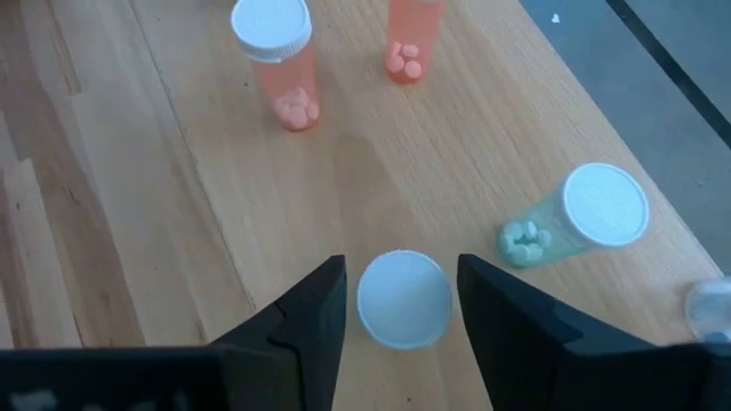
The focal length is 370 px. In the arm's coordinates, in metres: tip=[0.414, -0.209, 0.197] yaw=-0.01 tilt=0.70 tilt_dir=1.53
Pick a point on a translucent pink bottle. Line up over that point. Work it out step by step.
Translucent pink bottle: pixel (412, 50)
Spot straight below the gripper: (408, 268)
Error right in the picture ≈ 0.009 m
Error up in the picture ≈ 0.108 m
Picture right, in the arm's axes = (cos(yaw), sin(yaw)) = (cos(-0.01), sin(-0.01)) = (1.000, -0.010)
Picture up, in the arm's axes = (-sin(yaw), cos(yaw)) = (0.010, 1.000)
Move = error right × picture right + error up × picture up = 0.009 × (1.000, -0.010) + 0.108 × (0.010, 1.000) = (0.010, 0.108) m
Goal = tip + move = (0.414, -0.209) + (0.010, 0.108) = (0.424, -0.101) m
Distance to move = √(0.010² + 0.108²) = 0.108 m
Lined up before moving (within 0.02 m)? 0.108 ≥ 0.02, so no
